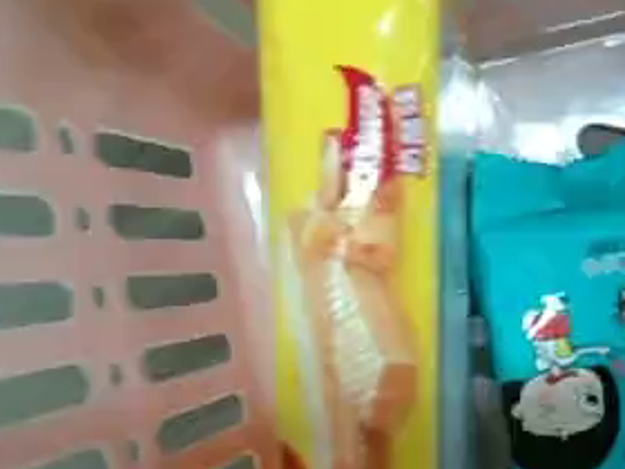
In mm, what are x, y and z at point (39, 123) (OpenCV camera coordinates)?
(-53, -21, 186)

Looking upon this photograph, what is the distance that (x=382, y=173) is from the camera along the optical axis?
0.153 m

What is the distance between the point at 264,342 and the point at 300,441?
0.097 meters

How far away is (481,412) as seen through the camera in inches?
8.94

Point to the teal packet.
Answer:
[603, 400]

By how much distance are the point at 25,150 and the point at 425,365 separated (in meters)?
0.088

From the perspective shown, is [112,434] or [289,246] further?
[112,434]

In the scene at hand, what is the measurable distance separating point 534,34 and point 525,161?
37 millimetres

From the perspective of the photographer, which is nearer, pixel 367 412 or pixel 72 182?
pixel 367 412

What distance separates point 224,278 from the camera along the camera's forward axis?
0.811 ft

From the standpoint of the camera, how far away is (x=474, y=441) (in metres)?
0.216

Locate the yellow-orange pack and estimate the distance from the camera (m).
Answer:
(358, 400), 0.152 m

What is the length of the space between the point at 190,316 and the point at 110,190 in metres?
0.039

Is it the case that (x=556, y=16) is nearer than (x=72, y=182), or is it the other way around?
(x=72, y=182)

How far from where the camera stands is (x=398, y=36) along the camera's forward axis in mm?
155

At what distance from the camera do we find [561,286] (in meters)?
0.203

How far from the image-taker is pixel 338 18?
0.157m

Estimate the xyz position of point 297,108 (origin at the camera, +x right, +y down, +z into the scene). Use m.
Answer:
(-0.002, -0.022, 0.157)

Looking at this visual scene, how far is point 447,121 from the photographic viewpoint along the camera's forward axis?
0.552ft
